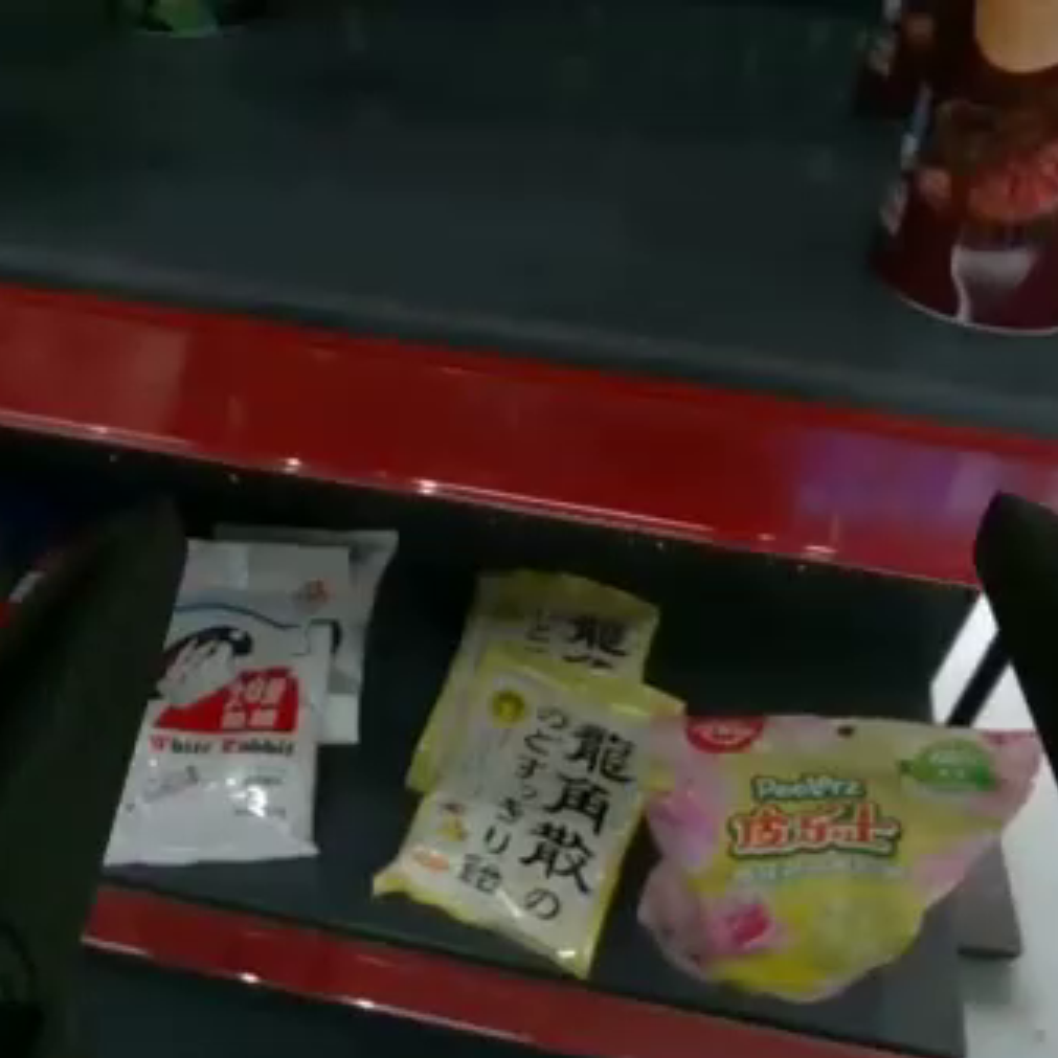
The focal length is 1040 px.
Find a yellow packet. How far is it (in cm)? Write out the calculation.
Pixel: (522, 827)
Edges: (452, 766), (629, 838)
Span in pixels = sqrt((629 - 452)^2 + (838 - 766)^2) = 191 px
Real span: about 11.7 cm
Depth = focal length * real span / span in pixels = 1040 * 11.7 / 191 = 63.7 cm
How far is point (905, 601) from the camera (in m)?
0.750
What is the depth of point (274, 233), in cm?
30.8
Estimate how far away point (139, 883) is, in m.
0.613
